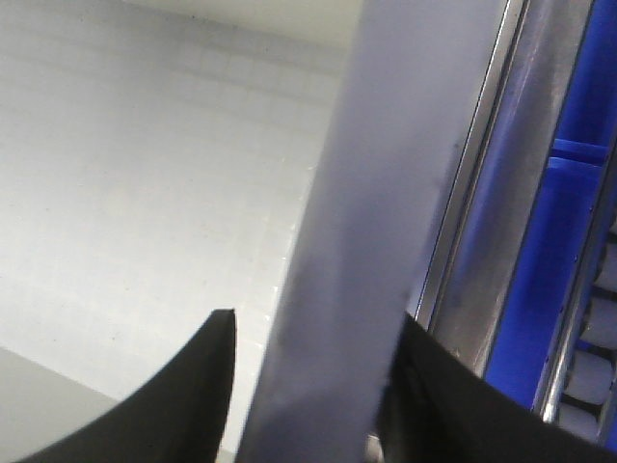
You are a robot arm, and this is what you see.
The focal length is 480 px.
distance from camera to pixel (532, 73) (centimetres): 25.6
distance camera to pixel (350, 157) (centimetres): 7.0
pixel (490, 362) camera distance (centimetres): 26.3
